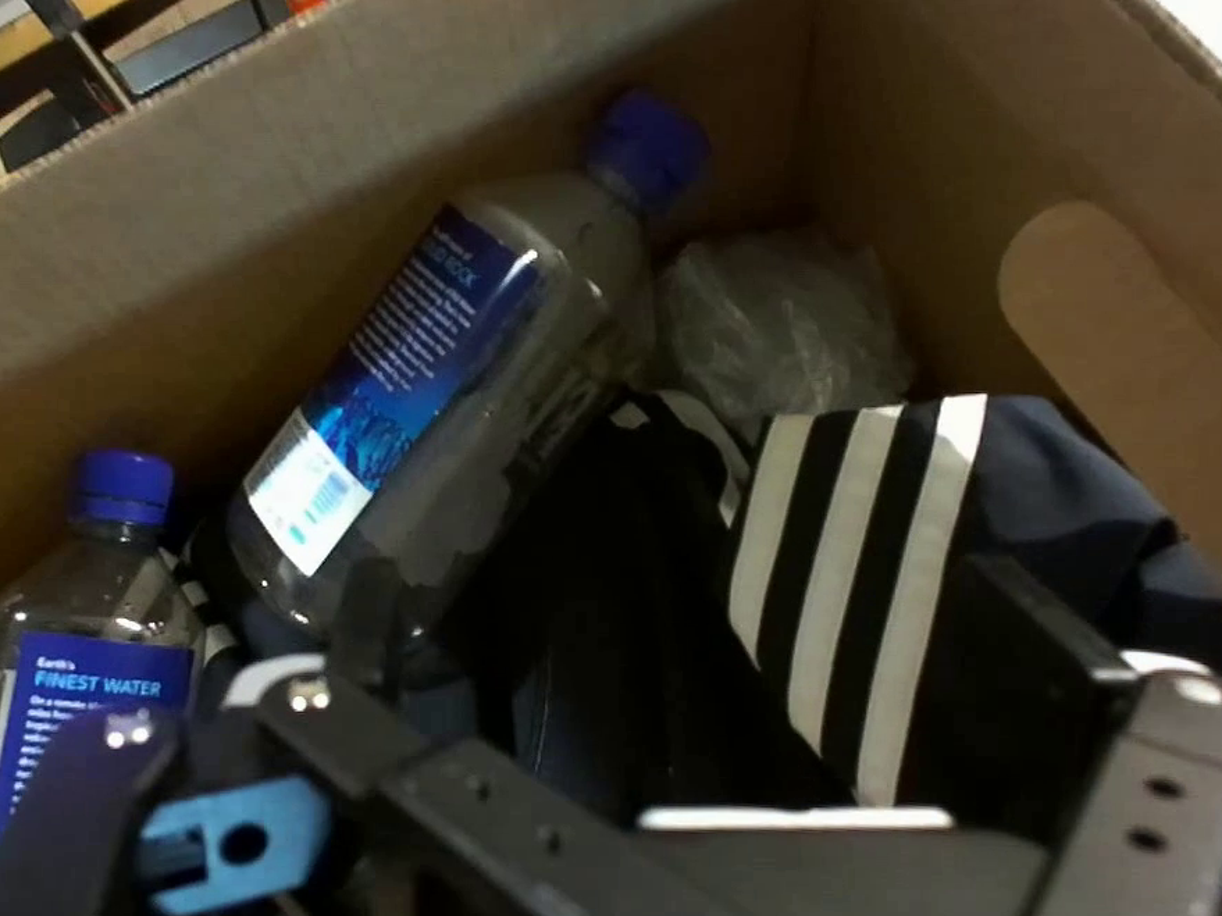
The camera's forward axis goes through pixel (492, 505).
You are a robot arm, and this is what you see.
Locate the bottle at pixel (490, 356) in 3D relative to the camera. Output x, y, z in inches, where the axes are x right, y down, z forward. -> (0.0, -1.5, 10.6)
